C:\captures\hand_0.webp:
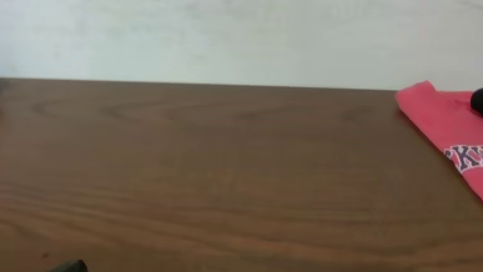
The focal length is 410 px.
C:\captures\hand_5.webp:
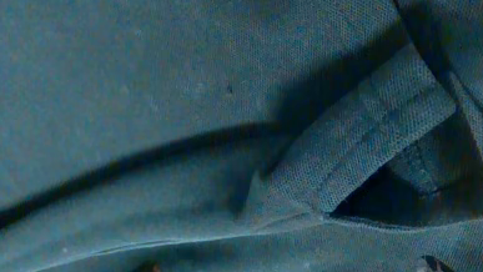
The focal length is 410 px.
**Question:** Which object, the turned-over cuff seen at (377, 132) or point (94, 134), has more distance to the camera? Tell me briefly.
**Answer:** The more distant is point (94, 134).

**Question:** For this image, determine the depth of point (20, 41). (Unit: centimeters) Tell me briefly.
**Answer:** Roughly 17.8 centimeters.

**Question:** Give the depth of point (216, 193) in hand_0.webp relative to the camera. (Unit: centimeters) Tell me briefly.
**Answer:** It's roughly 39.7 centimeters from the lens.

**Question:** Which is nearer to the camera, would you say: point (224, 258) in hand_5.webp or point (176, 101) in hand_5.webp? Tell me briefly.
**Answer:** Point (176, 101) in hand_5.webp is closer.

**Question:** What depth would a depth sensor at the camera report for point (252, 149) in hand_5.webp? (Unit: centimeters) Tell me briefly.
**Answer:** Close to 15.4 centimeters.

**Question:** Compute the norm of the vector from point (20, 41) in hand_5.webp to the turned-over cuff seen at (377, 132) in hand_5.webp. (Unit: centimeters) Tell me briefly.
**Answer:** That's roughly 15.1 centimeters.

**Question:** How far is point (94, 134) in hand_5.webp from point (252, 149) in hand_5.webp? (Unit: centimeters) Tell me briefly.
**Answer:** My estimate is 7.8 centimeters.

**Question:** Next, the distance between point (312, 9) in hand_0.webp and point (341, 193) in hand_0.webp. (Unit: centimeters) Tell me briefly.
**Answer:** Roughly 27.0 centimeters.

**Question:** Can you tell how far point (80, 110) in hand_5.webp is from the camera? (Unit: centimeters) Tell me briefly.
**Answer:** I'd say 18.5 centimeters.

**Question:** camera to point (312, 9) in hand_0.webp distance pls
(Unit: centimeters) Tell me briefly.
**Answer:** Its depth is about 53.1 centimeters.

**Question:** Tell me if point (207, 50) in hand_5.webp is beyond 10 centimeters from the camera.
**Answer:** yep

